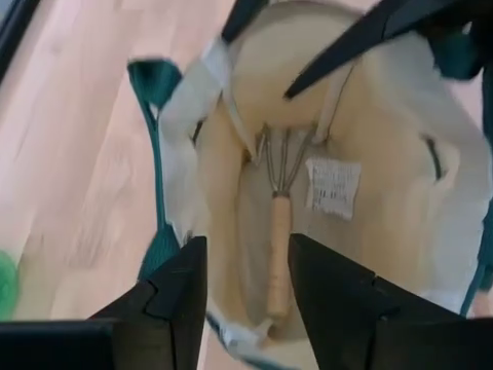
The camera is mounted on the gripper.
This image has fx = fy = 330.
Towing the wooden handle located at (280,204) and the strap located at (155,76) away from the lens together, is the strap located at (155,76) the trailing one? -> yes
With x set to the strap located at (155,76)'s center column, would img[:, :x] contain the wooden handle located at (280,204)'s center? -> no
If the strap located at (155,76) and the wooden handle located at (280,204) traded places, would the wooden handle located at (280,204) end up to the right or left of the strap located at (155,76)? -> left
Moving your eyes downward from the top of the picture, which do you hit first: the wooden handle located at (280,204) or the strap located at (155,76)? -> the strap
